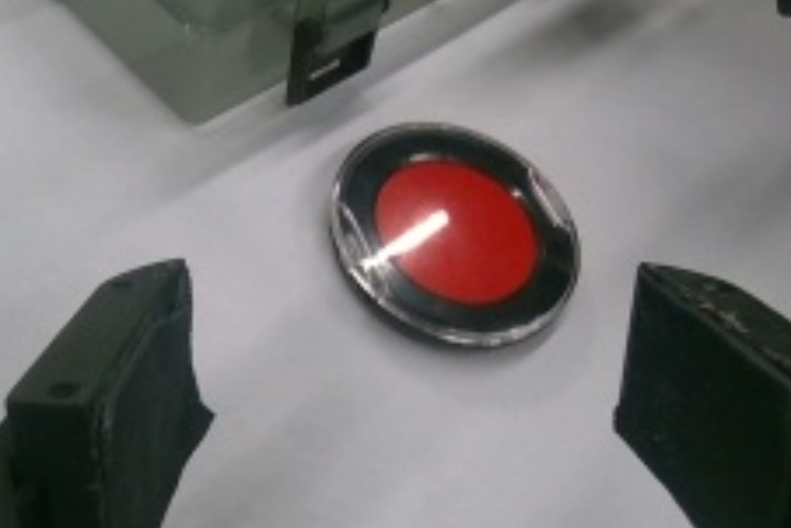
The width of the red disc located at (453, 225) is 39 millimeters.
